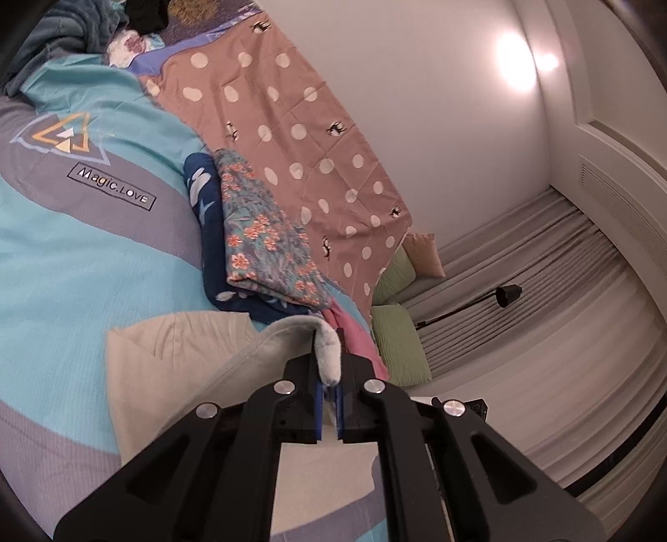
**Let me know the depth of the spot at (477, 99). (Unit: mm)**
around 1066 millimetres

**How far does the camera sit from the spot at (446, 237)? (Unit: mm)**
around 1817 millimetres

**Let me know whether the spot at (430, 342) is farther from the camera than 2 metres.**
no

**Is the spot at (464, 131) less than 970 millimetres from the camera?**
no

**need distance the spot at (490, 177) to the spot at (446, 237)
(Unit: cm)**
around 58.7 centimetres

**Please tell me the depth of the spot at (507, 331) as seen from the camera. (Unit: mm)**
around 1269 millimetres

